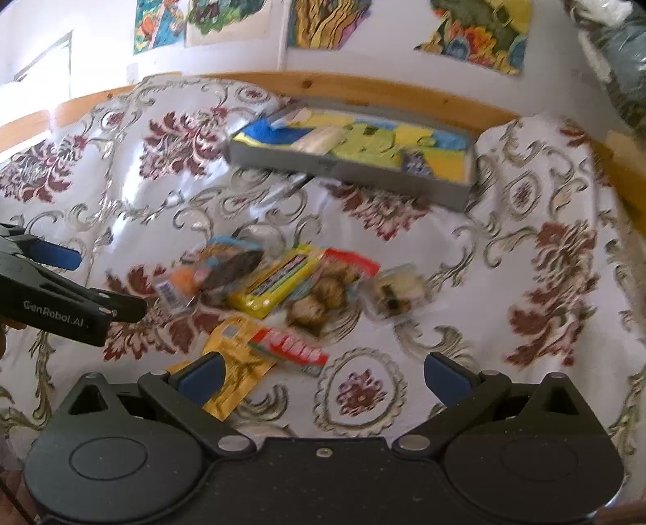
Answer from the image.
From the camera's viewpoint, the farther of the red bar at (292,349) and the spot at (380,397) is the red bar at (292,349).
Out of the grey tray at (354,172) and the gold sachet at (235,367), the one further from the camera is the grey tray.
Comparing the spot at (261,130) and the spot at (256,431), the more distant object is the spot at (261,130).
